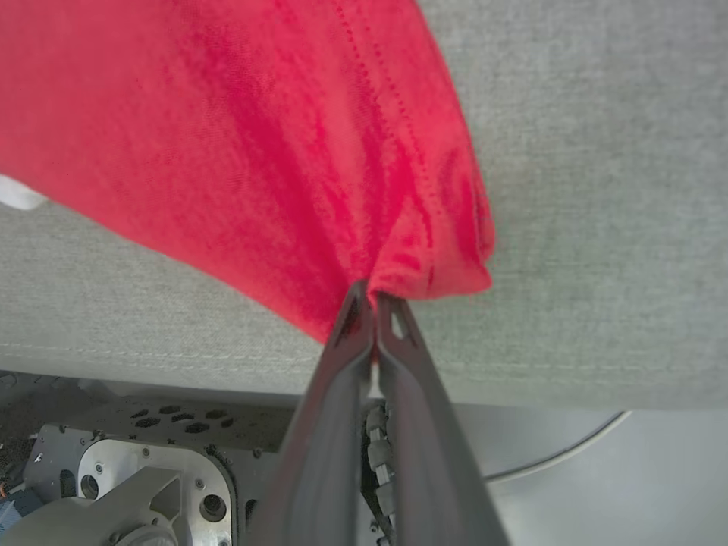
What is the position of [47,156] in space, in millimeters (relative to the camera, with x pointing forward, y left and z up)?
(116, 101, 37)

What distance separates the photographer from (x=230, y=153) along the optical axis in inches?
4.29

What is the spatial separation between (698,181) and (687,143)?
10mm

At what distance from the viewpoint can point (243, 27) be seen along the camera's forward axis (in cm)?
9.6

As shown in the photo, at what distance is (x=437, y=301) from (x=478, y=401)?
0.04 m

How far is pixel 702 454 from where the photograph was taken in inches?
5.28

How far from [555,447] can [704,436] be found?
0.176 ft

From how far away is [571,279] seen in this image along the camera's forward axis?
0.332 feet

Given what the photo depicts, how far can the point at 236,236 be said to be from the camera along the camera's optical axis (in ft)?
0.38

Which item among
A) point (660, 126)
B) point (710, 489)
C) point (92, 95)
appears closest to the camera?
point (660, 126)

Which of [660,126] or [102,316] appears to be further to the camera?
[102,316]

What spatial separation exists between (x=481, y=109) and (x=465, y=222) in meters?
0.03

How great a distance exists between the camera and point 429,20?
9.4 cm

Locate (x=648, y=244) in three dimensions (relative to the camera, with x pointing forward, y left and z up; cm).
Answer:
(9.5, -7.5, 0.8)

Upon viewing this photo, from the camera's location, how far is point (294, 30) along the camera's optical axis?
0.09 m

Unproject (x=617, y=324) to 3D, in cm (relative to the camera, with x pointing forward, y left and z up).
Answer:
(10.3, -7.2, -1.5)

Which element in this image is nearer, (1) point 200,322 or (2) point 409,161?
(2) point 409,161

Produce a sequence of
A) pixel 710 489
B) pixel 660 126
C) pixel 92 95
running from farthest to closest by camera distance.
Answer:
pixel 710 489 → pixel 92 95 → pixel 660 126

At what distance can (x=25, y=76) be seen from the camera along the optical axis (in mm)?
110

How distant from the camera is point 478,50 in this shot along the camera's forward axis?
94mm

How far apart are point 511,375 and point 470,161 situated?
0.07 meters

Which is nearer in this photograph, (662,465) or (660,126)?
(660,126)

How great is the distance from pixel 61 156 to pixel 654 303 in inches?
7.19
